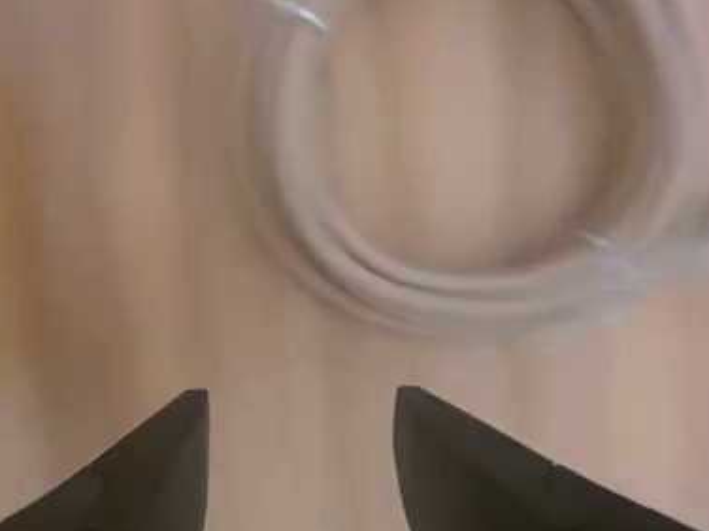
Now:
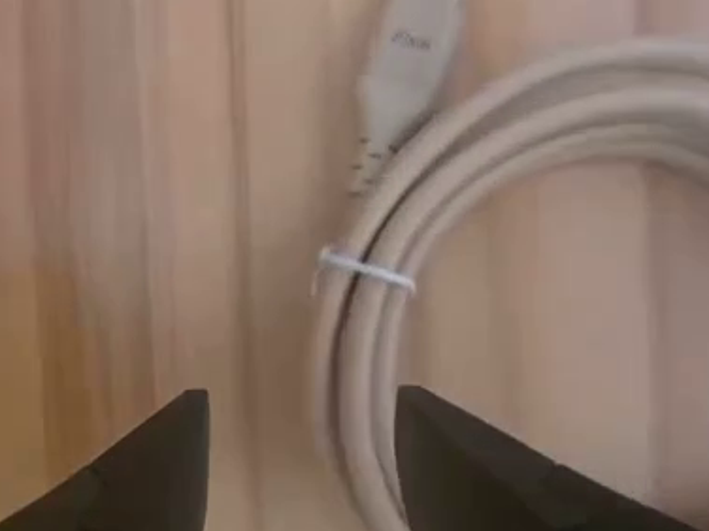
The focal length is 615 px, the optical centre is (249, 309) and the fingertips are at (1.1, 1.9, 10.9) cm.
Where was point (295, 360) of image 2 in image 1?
[235, 117]
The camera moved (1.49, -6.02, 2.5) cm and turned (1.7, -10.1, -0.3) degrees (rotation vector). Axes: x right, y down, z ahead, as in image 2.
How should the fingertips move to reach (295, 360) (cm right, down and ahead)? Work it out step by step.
Match in image 1: (235, 117)
Lens distortion: small
With the camera's turn undone = (235, 117) rotated by (-1.7, 10.1, 0.3) degrees = (345, 135)
Parallax in y = 135 − 360 = -225 px
Pixels from centre = 135 − 309 = -174 px
Depth = (focal length × move down − pixels from centre × move ahead) / parallax = (615 × (-6.02) − (-174) × 2.5) / (-225) = (-3702.3 − (-435)) / (-225) = -3267.3 / (-225) = 14.5 cm
Right of the camera = (x − centre x) × depth / focal length = (295 − 249) × 14.5 / 615 = 1.1 cm
Down from the camera = (y − centre y) × depth / focal length = (360 − 309) × 14.5 / 615 = 1.2 cm
Offset = (right, down, depth) − fingertips = (1.1, 1.2, 14.5) − (1.1, 1.9, 10.9) = (0.0, -0.7, 3.6) cm
Would the fingertips close on that exact spot? no
